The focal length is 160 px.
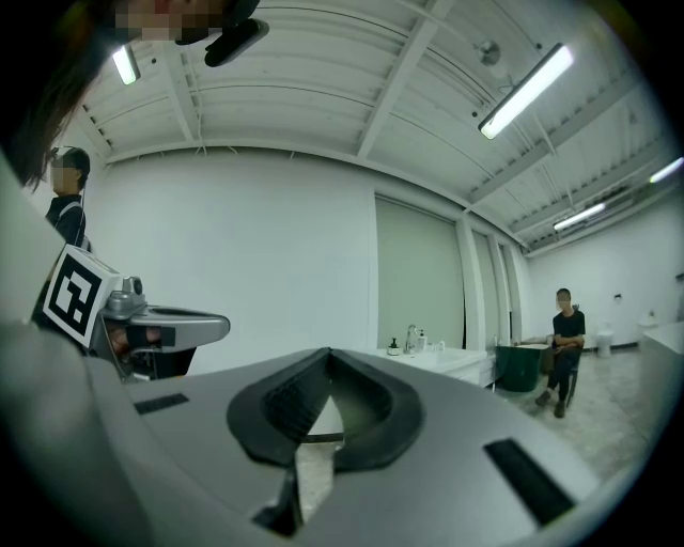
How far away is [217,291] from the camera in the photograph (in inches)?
41.21

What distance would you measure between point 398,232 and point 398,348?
127.5 centimetres

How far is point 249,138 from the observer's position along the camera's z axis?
122.1cm

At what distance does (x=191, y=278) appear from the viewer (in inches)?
39.82

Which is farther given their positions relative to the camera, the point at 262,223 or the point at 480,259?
the point at 480,259

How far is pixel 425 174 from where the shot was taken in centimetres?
170.8

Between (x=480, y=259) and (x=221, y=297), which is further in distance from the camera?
(x=480, y=259)

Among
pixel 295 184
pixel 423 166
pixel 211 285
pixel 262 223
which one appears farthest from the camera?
pixel 423 166

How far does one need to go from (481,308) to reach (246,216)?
2.91 meters

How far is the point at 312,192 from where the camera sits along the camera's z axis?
1.44m

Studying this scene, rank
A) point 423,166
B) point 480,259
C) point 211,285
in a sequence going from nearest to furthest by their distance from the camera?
point 211,285 < point 423,166 < point 480,259

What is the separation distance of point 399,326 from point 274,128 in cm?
240.7

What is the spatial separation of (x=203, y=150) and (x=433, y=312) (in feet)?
10.71

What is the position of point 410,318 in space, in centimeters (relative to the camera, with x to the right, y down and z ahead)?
(80.7, 48.7, 158.2)

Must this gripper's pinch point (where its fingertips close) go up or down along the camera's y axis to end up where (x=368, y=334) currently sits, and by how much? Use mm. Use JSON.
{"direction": "down", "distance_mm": 451}

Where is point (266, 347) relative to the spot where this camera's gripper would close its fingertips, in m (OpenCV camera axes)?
(-0.479, 0.481, 0.937)

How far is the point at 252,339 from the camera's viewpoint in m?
1.03

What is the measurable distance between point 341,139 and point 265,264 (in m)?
1.49

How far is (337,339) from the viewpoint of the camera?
118.3 cm

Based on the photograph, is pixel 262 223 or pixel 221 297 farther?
pixel 262 223

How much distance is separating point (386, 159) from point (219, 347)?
2387mm

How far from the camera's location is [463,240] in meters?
2.01

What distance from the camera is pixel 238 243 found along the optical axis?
117.1 cm

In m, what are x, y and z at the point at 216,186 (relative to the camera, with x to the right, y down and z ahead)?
(-1.128, -0.828, 1.225)

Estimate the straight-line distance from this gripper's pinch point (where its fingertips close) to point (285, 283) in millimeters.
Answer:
1143

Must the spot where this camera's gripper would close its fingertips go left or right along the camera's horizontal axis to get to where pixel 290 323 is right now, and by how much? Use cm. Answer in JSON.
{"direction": "left", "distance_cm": 32.0}

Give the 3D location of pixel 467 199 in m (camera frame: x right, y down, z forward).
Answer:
(1.973, -1.099, 1.876)
